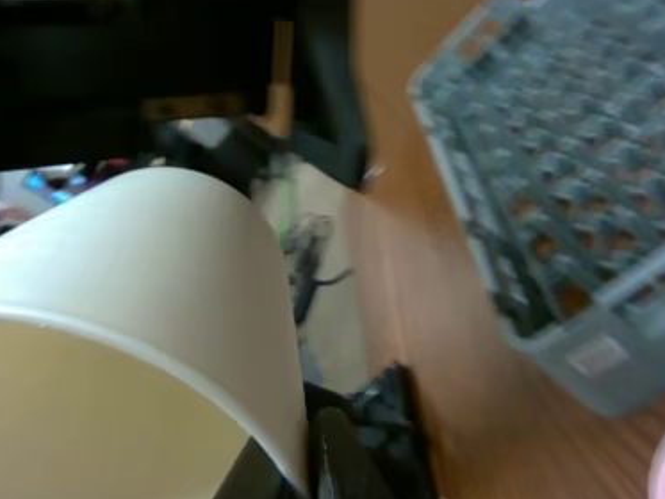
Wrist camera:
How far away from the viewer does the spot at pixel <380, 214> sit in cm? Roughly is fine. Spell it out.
eighty-six centimetres

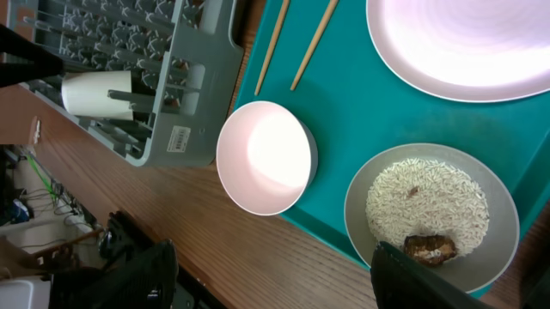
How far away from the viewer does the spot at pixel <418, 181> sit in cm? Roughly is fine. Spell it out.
twenty-five centimetres

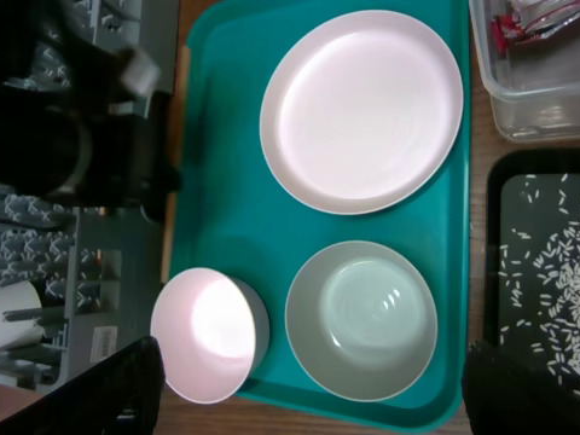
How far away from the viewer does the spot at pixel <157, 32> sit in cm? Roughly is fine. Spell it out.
forty-six centimetres

